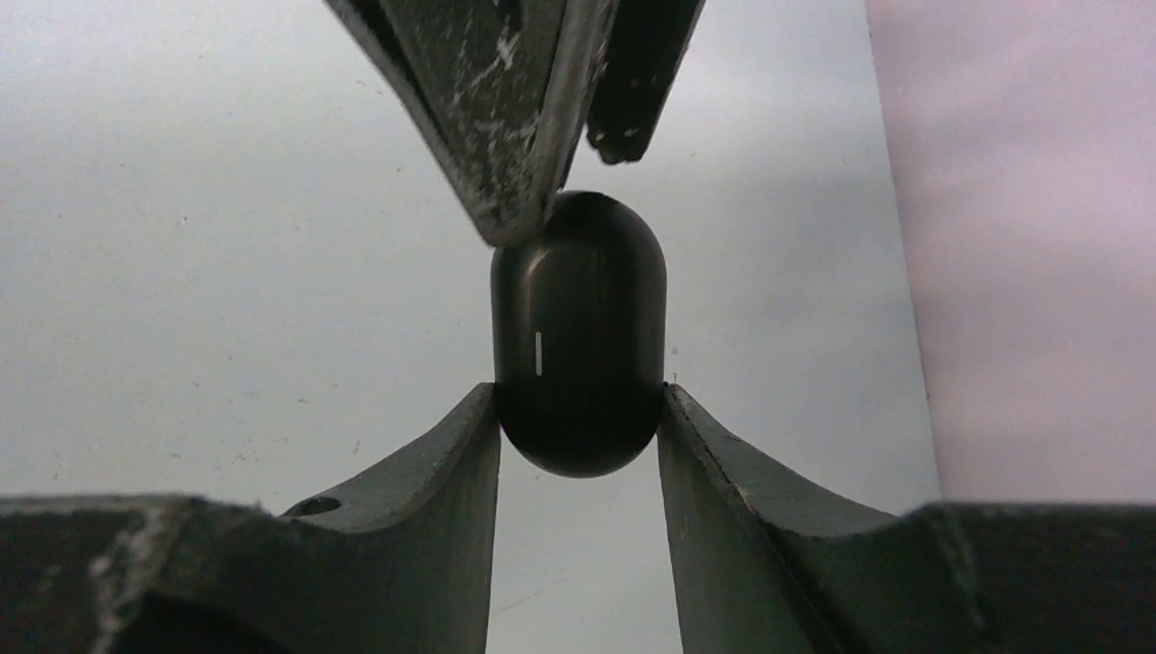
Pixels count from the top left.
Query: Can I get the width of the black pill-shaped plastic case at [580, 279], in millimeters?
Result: roughly 38mm
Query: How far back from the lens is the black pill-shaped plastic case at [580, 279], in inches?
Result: The depth is 4.8in.
